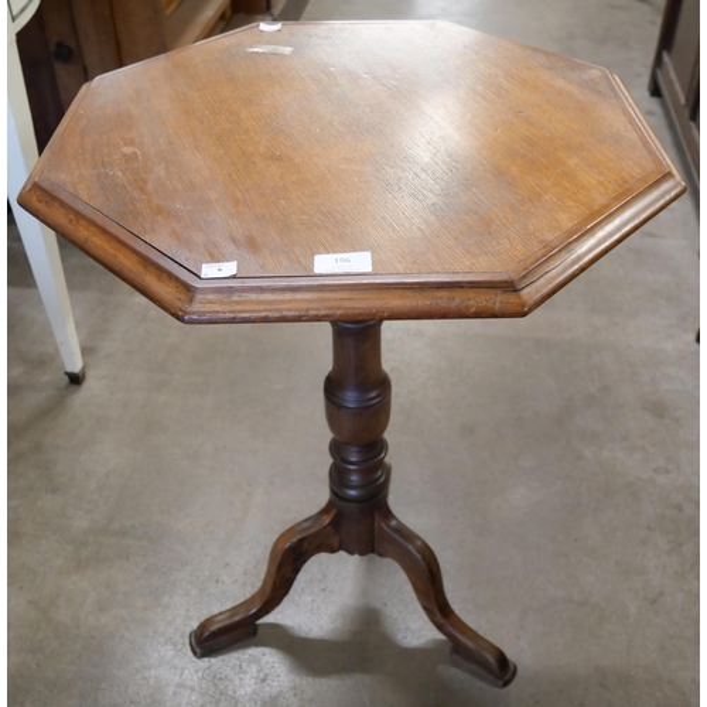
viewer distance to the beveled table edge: 110.8 cm
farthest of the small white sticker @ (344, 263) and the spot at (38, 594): the spot at (38, 594)
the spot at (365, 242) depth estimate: 115.5 cm
